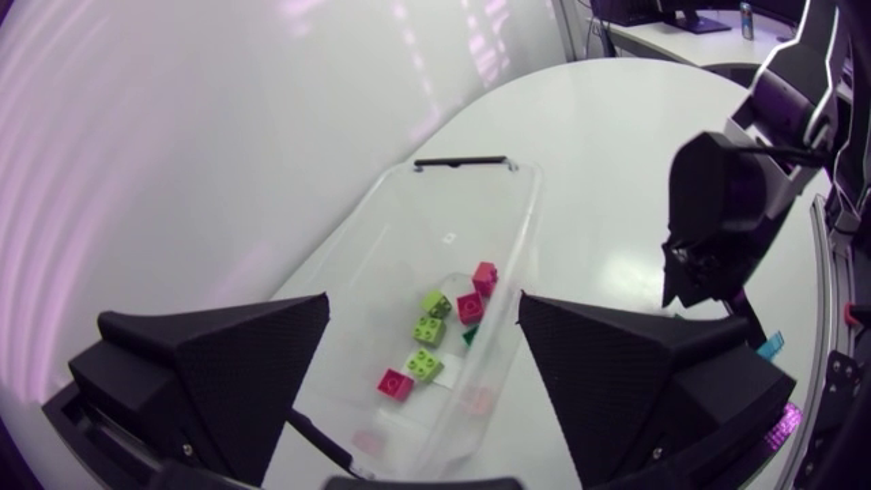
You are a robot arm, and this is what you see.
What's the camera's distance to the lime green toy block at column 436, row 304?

Around 37.8 cm.

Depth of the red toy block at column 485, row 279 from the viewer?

About 37.0 cm from the camera.

